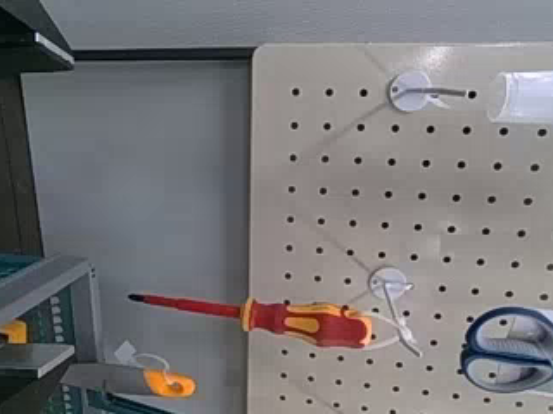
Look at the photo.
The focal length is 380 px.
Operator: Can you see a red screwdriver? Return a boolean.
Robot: true
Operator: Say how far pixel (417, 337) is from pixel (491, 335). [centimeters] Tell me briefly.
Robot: About 6.6 centimeters.
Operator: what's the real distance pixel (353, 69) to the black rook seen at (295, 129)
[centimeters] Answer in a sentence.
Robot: No black rook in view, so I can't say.
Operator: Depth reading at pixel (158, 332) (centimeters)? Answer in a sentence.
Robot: I'd say 44.0 centimeters.
